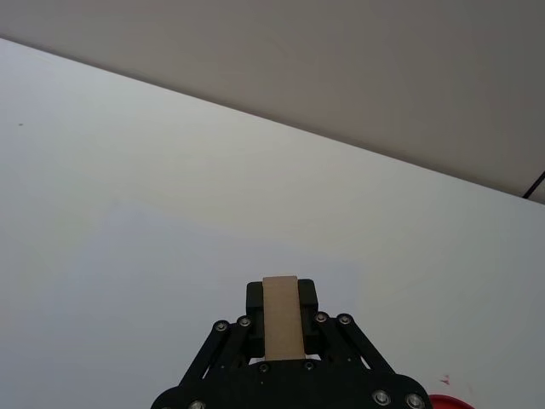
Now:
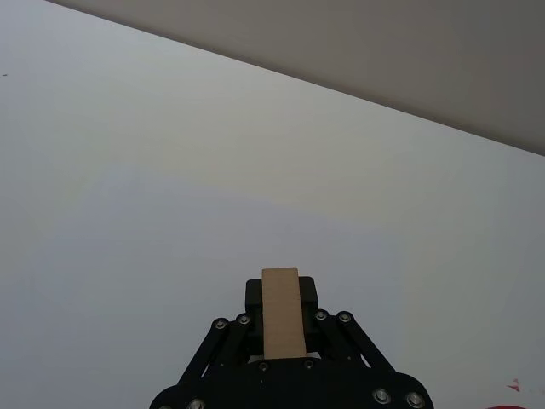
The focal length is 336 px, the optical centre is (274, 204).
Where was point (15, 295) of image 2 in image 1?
[40, 328]
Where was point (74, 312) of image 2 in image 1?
[88, 341]
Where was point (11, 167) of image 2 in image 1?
[35, 222]
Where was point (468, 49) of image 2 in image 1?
[408, 121]
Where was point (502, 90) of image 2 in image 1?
[438, 152]
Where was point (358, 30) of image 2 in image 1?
[322, 103]
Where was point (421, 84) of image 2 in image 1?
[375, 146]
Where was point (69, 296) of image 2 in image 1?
[84, 328]
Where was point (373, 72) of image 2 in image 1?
[336, 135]
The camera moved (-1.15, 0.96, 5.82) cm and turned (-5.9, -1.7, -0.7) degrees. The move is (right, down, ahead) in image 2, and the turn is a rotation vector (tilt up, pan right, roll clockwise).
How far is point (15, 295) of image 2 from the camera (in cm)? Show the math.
In image 1: (40, 328)
Lens distortion: small
Corrected for the turn = (40, 328) rotated by (5.9, 1.7, 0.7) degrees = (60, 285)
Shift in x = 60 - 15 = 45 px
Pixels from centre = 60 - 274 = -214 px
Depth = (focal length * move right - pixels from centre * move ahead) / shift = (336 * (-1.15) - (-214) * 5.82) / 45 = (-386.4 - (-1245.48)) / 45 = 859.08 / 45 = 19.1 cm
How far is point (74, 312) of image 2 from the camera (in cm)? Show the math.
In image 1: (88, 341)
Lens distortion: small
Corrected for the turn = (88, 341) rotated by (5.9, 1.7, 0.7) degrees = (106, 298)
Shift in x = 106 - 74 = 32 px
Pixels from centre = 106 - 274 = -168 px
Depth = (focal length * move right - pixels from centre * move ahead) / shift = (336 * (-1.15) - (-168) * 5.82) / 32 = (-386.4 - (-977.76)) / 32 = 591.36 / 32 = 18.5 cm
